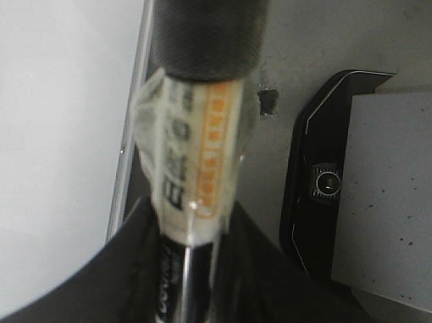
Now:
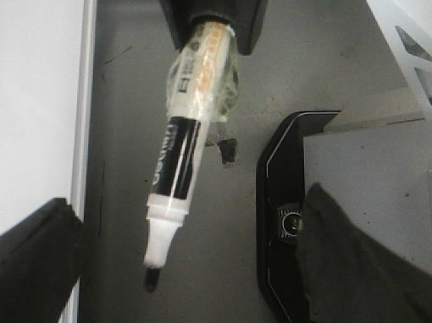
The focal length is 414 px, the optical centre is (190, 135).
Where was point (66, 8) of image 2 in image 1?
out of view
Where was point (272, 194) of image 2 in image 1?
[308, 151]
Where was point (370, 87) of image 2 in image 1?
[430, 52]
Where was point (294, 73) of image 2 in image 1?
[350, 28]
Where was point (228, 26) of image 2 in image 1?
moved
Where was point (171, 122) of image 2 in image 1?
moved
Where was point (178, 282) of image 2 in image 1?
hidden
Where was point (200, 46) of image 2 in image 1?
moved
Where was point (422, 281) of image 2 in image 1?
on the gripper
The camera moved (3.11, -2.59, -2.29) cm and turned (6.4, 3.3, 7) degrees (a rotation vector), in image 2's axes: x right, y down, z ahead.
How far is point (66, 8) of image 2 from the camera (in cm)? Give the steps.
In image 1: out of view, so can't triangulate
Estimated depth ≈ 44.4 cm
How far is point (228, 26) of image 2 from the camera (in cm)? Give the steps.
In image 1: it moved, so can't triangulate
Estimated depth ≈ 15.6 cm
